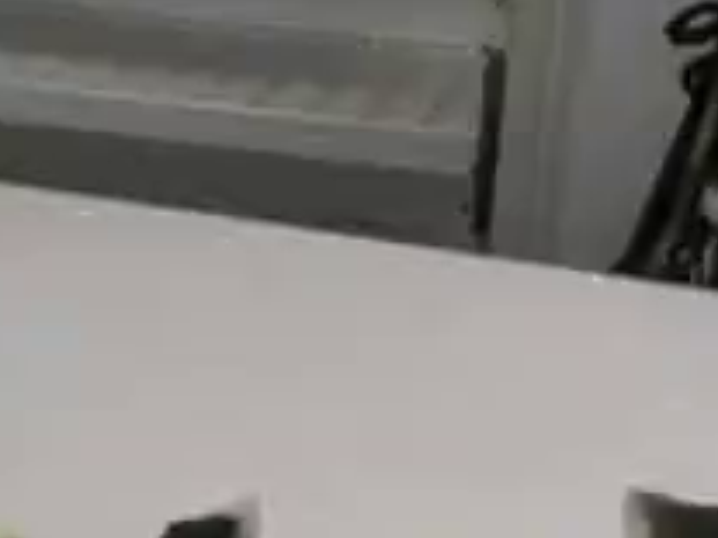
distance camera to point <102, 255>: 579 millimetres
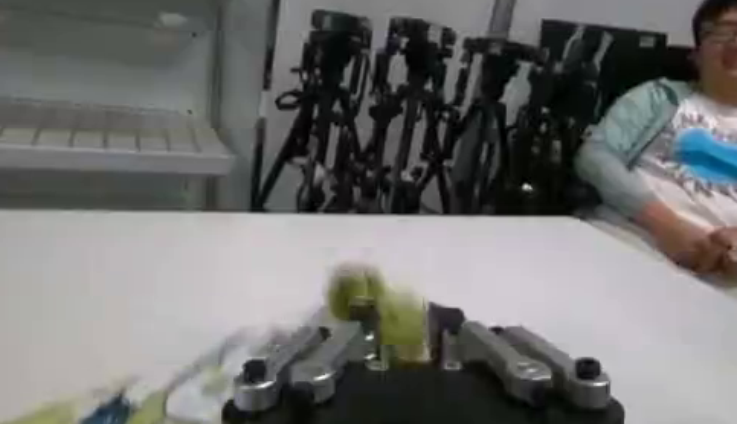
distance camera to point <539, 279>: 589 millimetres
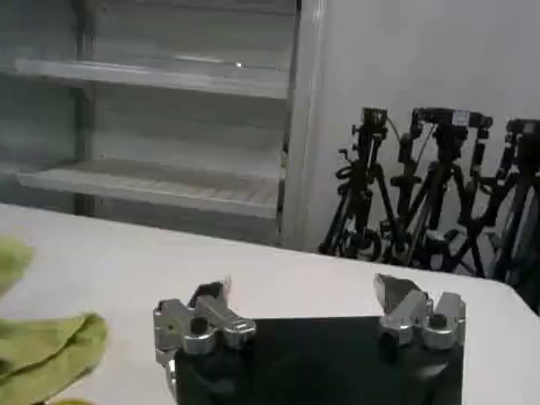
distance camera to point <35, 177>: 1303 millimetres
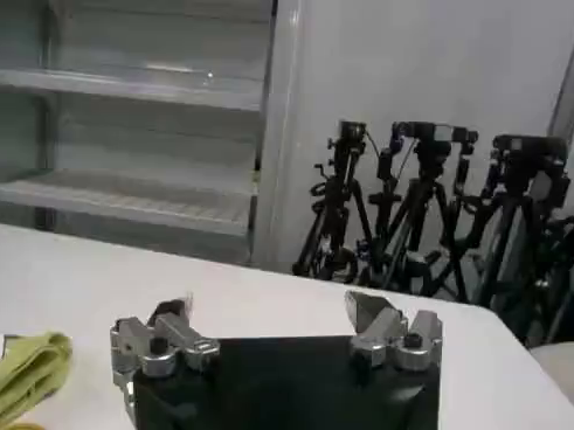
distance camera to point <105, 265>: 607 millimetres
